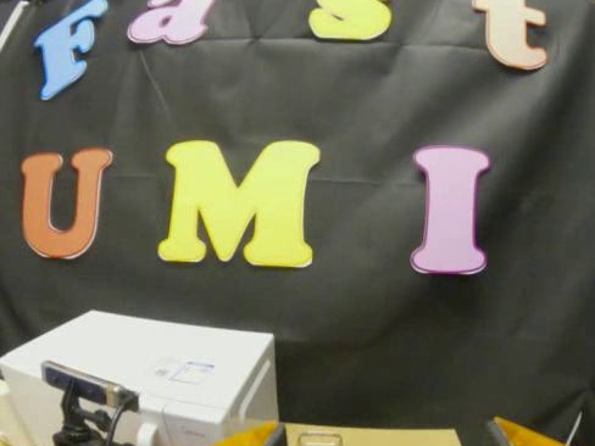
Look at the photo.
is the spot at pixel x=509, y=74 closer than 17 in to the camera
Write 1 for yes and 0 for no.
0
Estimate how far from the lens the spot at pixel x=323, y=133 is. Give it in inches. Leave out the unit.
33.2
Is the camera more than 17 in away from the spot at pixel x=577, y=416? Write 1 for yes and 0 for no.
1
Could you estimate how far the spot at pixel x=344, y=267 is from the camera? Give it in inches. Leave out the unit.
32.1
I want to know how far the spot at pixel x=494, y=344 is from the camera. Give it in inches. Leave out the unit.
29.5
What distance separates the spot at pixel x=495, y=59 from the camera? Give it in inches. Leave out the unit.
30.3
How far is the spot at pixel x=201, y=402 from me, looking through this camera? Give it in inches. Leave out the unit.
16.8
Can you measure the spot at pixel x=344, y=267 to the spot at pixel x=201, y=402? Give it in inches. Leave out the unit.
18.6
